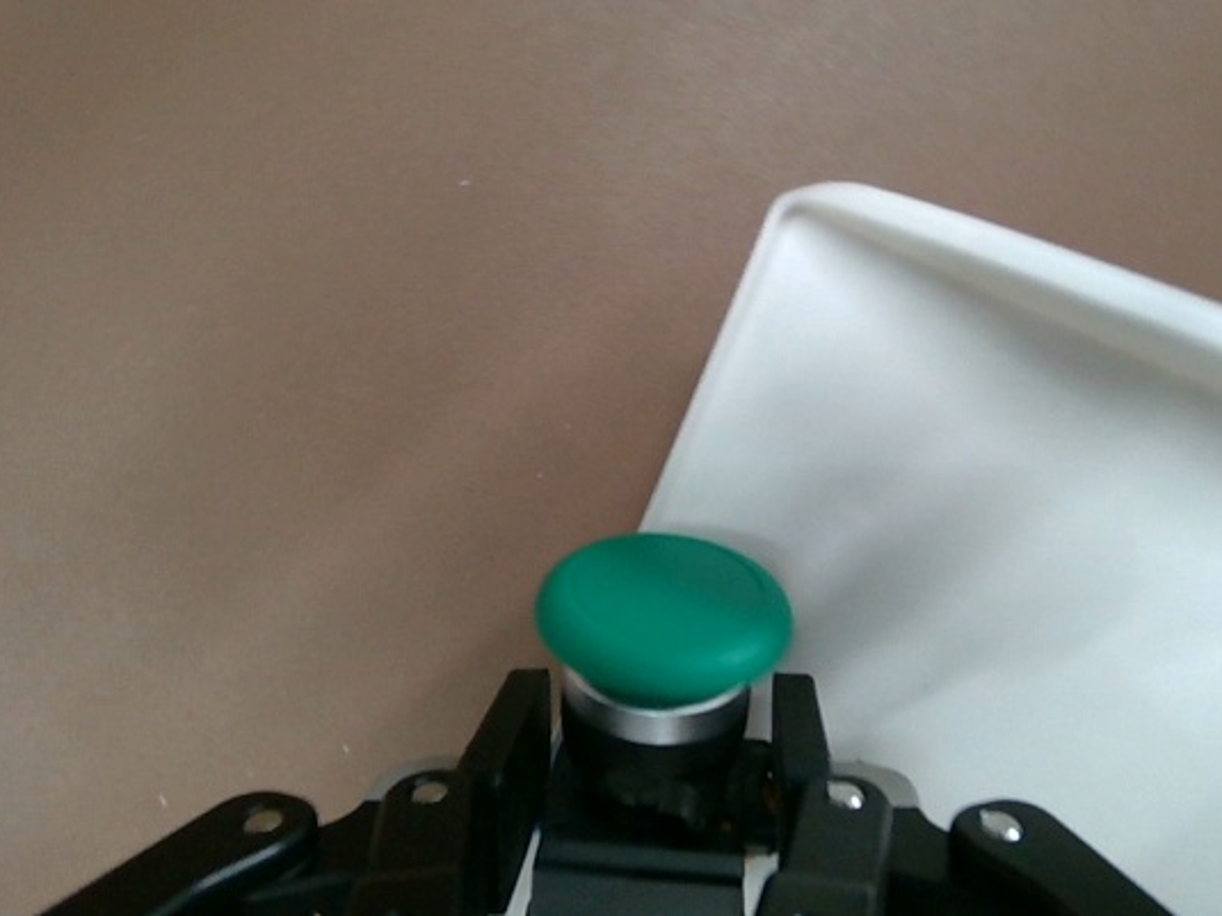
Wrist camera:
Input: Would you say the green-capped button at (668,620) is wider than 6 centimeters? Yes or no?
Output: no
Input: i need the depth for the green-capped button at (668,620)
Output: 12.6 centimeters
